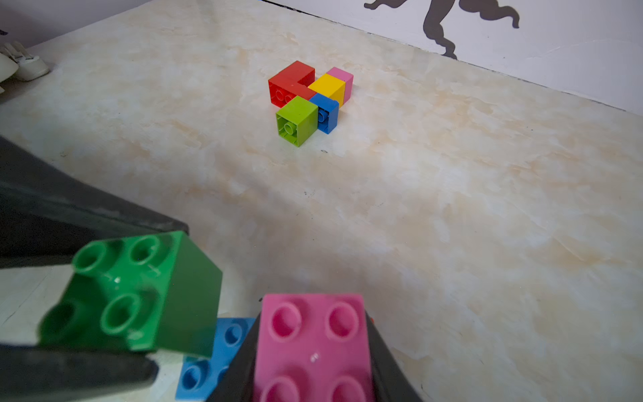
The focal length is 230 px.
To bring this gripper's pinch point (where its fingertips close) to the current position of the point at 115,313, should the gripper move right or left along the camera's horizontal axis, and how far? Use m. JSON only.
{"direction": "left", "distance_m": 0.052}

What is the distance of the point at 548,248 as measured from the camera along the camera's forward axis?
204 millimetres

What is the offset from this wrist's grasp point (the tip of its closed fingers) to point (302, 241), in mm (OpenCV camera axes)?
(-10, -10, 110)

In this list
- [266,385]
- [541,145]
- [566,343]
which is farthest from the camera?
[541,145]

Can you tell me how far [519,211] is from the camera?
0.224 metres

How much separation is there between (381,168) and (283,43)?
0.294 meters

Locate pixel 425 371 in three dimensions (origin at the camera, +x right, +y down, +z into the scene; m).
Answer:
(0.078, 0.115, 0.156)

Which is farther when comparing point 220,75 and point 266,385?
point 220,75

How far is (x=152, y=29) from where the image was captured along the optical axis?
422mm

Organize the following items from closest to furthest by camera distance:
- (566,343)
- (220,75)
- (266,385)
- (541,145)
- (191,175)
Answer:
(266,385) < (566,343) < (191,175) < (541,145) < (220,75)

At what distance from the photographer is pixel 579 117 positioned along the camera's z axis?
0.302 metres

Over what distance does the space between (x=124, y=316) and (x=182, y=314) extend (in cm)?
1.4

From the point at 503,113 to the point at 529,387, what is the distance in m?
0.291

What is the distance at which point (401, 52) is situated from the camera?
389 mm

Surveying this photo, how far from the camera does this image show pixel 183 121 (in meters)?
0.288

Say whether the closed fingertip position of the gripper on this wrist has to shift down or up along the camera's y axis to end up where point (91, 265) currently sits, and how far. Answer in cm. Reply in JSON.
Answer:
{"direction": "up", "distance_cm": 3.1}

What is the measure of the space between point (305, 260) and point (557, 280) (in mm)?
213

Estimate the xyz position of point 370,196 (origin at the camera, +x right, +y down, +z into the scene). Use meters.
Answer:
(0.059, 0.003, 0.232)

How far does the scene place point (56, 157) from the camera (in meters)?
0.253

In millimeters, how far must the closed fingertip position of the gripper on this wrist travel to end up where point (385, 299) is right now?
106

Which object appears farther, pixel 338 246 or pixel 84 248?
pixel 338 246

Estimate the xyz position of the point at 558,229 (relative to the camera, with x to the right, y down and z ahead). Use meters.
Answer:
(0.233, 0.033, 0.214)

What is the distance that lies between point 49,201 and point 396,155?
0.265m

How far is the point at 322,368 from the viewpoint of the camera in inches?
2.39

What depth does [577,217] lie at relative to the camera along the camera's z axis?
8.69 inches

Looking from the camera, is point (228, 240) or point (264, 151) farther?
point (264, 151)

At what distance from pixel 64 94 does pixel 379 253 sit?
0.458 meters
